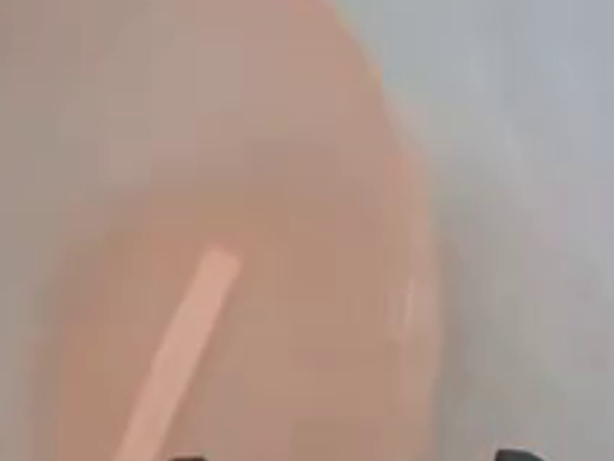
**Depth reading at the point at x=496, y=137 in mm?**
214 millimeters

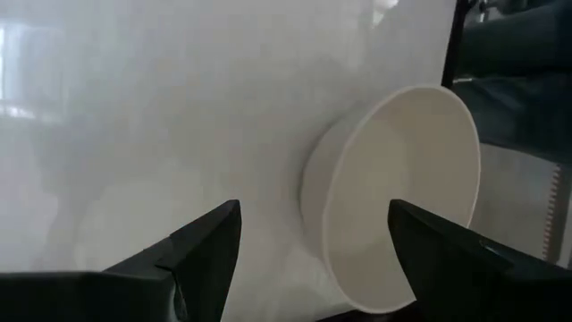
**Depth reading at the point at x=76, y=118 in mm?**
145 millimeters

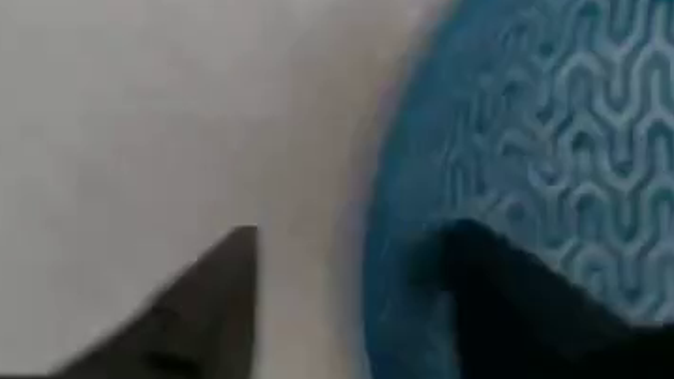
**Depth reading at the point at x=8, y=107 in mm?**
134 millimeters

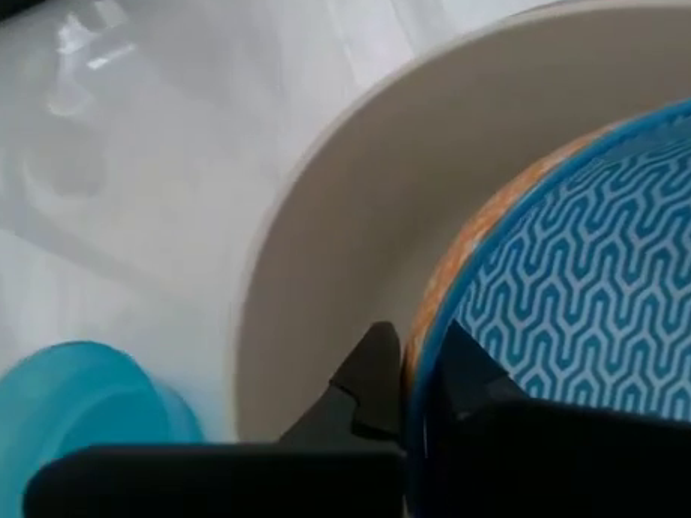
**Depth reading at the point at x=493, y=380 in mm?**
75 millimeters

